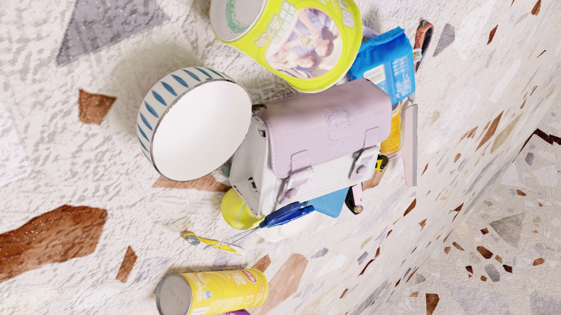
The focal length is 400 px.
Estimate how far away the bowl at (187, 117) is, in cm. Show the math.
Opposite edges: (136, 120), (251, 120)
Real size parallel to the image plane: about 11.4 cm
Size in the image = 251 - 136 = 115 px
Distance from the camera = focal length * real size / size in the image = 400 * 11.4 / 115 = 39.7 cm
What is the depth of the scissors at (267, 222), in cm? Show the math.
Opposite edges: (204, 249), (304, 207)
Real size parallel to the image plane: about 14.4 cm
Size in the image = sqrt((304 - 204)^2 + (249 - 207)^2) = 108 px
Distance from the camera = focal length * real size / size in the image = 400 * 14.4 / 108 = 53.3 cm
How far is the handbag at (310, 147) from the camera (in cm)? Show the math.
Opposite edges: (230, 171), (391, 115)
Real size parallel to the image plane: about 22.4 cm
Size in the image = sqrt((391 - 230)^2 + (171 - 115)^2) = 170 px
Distance from the camera = focal length * real size / size in the image = 400 * 22.4 / 170 = 52.7 cm
